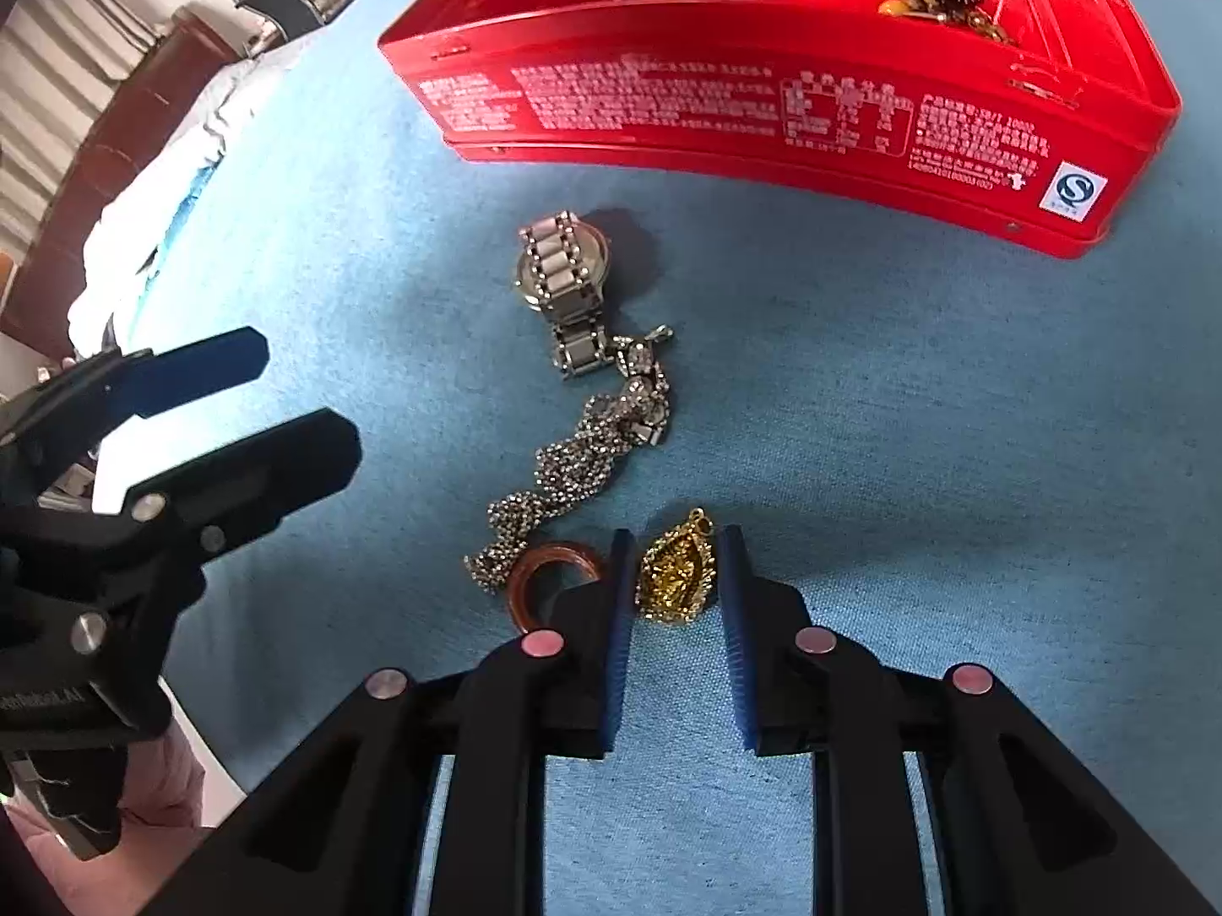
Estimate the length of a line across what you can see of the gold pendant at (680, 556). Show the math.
Real size: about 2.7 cm
Endpoints: (670, 623), (687, 515)
Apparent size = sqrt((687 - 670)^2 + (623 - 515)^2) = 109 px
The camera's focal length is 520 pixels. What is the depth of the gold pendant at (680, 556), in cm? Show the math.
Depth = focal length * real size / apparent size = 520 * 2.7 / 109 = 12.9 cm
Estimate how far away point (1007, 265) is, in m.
0.13
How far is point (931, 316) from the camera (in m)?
0.13
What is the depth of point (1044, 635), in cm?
9.7
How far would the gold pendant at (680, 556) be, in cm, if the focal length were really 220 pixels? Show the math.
Depth = focal length * real size / apparent size = 220 * 2.7 / 109 = 5.4 cm
